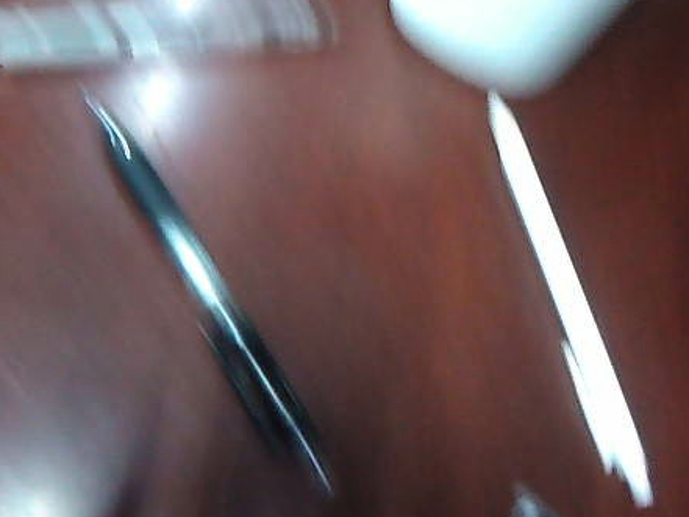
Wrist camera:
- how far away is the black pen near [210, 299] from the camera in this shot
- Roughly 23.0 centimeters.
- camera to the spot at pixel [122, 488] distance pls
- The depth is 21.0 centimeters.
- Measure the black pen near [210, 299] to the spot at pixel [139, 25], straight line.
- Around 11.6 centimeters, point to point.
- Looking at this photo, what's the depth of the spot at pixel [132, 222]?
- The depth is 23.9 centimeters.
- Does the spot at pixel [366, 246] lie beyond 11 centimeters of the camera? Yes or no?
- Yes
